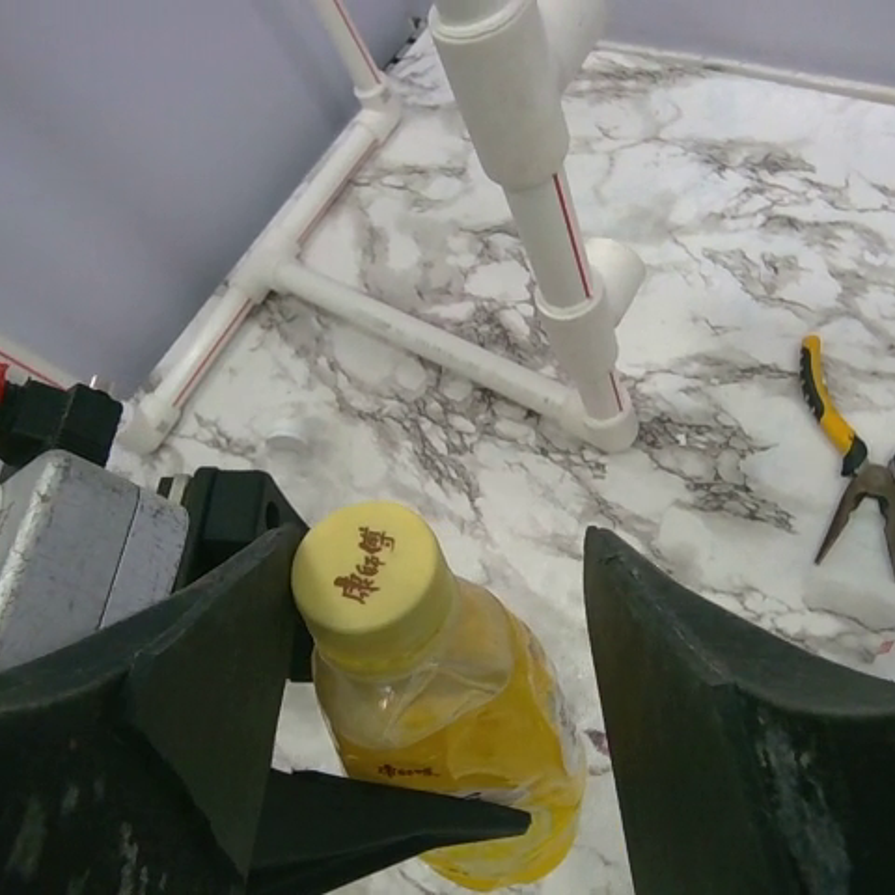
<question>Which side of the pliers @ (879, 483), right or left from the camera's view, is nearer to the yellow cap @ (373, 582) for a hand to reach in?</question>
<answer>Left</answer>
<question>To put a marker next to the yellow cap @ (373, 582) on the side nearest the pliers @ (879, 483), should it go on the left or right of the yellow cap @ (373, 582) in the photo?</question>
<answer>Right</answer>
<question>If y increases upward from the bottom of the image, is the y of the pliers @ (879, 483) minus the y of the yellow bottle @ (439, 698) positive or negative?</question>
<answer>Positive</answer>
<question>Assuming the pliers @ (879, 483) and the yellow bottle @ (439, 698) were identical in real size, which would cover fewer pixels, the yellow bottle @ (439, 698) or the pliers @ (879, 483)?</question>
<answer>The pliers</answer>
